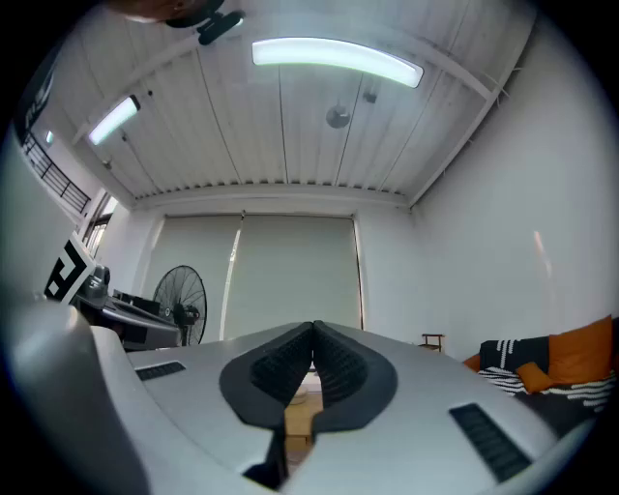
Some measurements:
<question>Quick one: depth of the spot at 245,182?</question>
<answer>About 2.34 metres</answer>
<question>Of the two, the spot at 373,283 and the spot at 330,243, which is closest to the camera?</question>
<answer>The spot at 373,283</answer>
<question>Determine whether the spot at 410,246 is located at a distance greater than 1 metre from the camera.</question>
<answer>Yes</answer>
